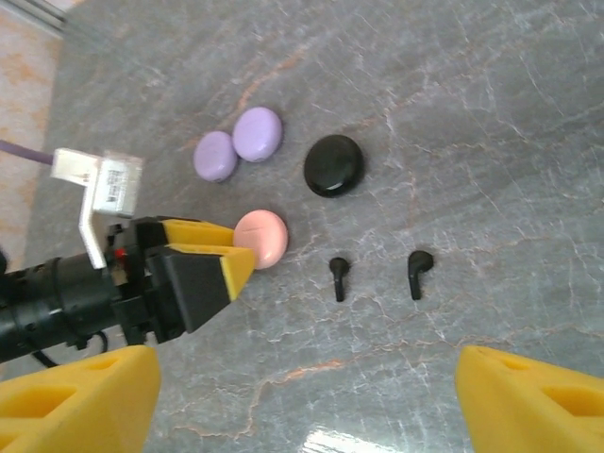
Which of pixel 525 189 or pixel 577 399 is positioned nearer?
pixel 577 399

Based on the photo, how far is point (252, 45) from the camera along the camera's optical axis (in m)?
0.37

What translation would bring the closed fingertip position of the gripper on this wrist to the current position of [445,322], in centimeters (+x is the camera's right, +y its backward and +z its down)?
(8.8, -14.0, 2.8)

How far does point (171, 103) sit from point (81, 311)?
27.9cm

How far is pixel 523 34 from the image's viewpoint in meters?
0.24

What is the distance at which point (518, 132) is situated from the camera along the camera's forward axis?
0.23 meters

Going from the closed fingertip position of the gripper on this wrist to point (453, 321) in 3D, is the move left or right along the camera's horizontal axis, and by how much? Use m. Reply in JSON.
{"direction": "right", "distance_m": 0.092}

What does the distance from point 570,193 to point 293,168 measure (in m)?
0.20

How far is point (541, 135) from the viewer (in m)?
0.22

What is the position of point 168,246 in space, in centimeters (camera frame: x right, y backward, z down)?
(-9.3, -24.8, 1.6)

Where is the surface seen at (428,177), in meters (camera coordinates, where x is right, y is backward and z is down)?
(0.085, -0.254, -0.031)

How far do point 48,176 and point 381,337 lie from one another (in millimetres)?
587

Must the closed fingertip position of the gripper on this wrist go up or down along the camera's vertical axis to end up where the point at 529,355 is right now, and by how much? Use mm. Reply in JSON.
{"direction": "down", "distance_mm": 39}

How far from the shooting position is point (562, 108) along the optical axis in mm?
218

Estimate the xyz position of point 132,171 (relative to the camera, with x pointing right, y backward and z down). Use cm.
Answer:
(-10.8, -22.9, -3.3)

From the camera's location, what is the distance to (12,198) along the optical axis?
645 mm

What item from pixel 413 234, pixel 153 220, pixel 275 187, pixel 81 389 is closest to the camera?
pixel 81 389

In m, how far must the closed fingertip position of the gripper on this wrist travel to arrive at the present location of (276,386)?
0.22

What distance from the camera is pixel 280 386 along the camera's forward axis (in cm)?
29.0

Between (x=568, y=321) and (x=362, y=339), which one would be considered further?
(x=362, y=339)

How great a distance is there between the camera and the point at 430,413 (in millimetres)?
229

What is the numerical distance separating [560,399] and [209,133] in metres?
0.34

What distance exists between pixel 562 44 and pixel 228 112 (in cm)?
27.9

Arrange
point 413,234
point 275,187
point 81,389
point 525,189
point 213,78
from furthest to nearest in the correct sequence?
point 213,78, point 275,187, point 413,234, point 525,189, point 81,389

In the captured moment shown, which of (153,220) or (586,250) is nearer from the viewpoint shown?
(586,250)

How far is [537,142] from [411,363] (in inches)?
6.25

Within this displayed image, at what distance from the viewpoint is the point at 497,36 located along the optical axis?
244mm
